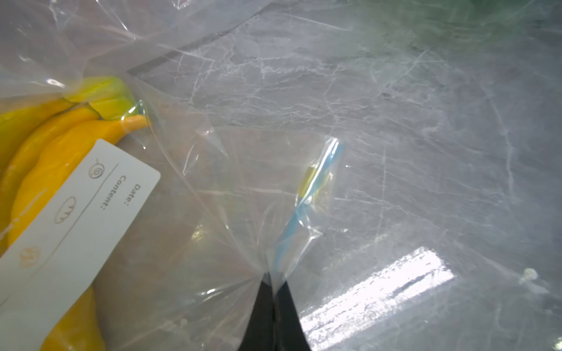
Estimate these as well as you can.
How far from the camera would you say the yellow bananas at (51, 158) is in centimeters? Leave out the unit. 13.3
Looking at this photo, what's the depth of pixel (447, 128) in centimeters? Leave out the unit. 15.9
What's the distance between pixel (418, 105) and the yellow bananas at (51, 158) in centimeters? Leave out the unit. 27.6
Which is further off, pixel (87, 220) or pixel (385, 89)? pixel (385, 89)
Estimate the extra distance from the camera to pixel (418, 105) compared with pixel (474, 261). Use centimeters. Leave out the unit. 2.3
Need depth of pixel (398, 103) from the camera. Use centimeters. Leave out the unit. 16.5
What's the distance from my viewpoint to pixel (426, 110) in centimeters? Leave out the unit. 16.2
How long would a straight line from pixel (87, 220) to pixel (447, 128) be in centimeters? Leave out the unit. 26.2
